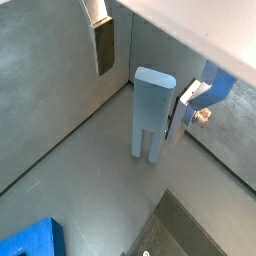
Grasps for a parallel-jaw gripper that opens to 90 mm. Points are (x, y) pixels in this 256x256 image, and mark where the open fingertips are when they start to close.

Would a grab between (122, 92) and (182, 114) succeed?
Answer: Yes

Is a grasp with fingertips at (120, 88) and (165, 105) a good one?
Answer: No

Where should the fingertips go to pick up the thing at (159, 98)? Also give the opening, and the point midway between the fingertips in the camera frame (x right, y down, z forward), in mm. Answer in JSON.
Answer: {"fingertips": [[127, 92], [176, 112]], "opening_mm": 72, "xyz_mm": [37, -28, 220]}

